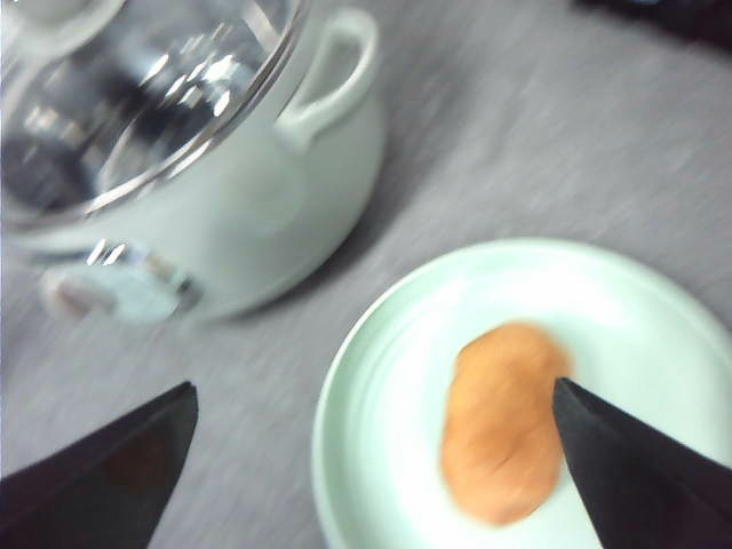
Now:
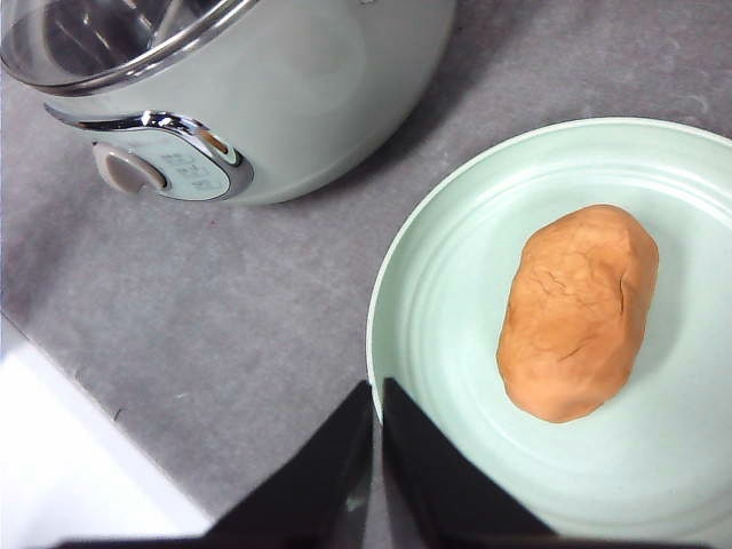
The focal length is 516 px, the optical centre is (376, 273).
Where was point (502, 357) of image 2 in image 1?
[444, 465]
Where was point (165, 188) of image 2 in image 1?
[111, 311]
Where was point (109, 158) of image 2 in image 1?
[60, 286]
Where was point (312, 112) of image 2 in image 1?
[259, 239]
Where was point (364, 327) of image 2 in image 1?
[311, 438]
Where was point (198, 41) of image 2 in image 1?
[153, 189]
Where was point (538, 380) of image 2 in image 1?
[474, 490]
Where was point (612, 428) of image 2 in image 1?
[547, 529]
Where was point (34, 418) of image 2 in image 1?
out of view
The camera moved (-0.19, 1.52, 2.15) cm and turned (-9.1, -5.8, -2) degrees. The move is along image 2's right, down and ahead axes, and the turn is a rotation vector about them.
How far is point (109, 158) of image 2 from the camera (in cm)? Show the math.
Match in image 1: (60, 286)
Lens distortion: small
Without the rotation = (60, 286) rotated by (9.1, 5.8, 2) degrees = (126, 195)
Shift in y = 195 − 158 = 37 px
Pixels from centre = 195 − 273 = -78 px
Depth = (focal length × move down − pixels from centre × move ahead) ÷ shift = (516 × 1.52 − (-78) × 2.15) ÷ 37 = (784.32 − (-167.7)) ÷ 37 = 952.02 ÷ 37 = 25.7 cm
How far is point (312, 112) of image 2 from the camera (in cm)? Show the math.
Match in image 1: (259, 239)
Lens distortion: small
Without the rotation = (259, 239) rotated by (9.1, 5.8, 2) degrees = (314, 153)
Shift in y = 153 − 112 = 41 px
Pixels from centre = 153 − 273 = -120 px
Depth = (focal length × move down − pixels from centre × move ahead) ÷ shift = (516 × 1.52 − (-120) × 2.15) ÷ 41 = (784.32 − (-258)) ÷ 41 = 1042.32 ÷ 41 = 25.4 cm
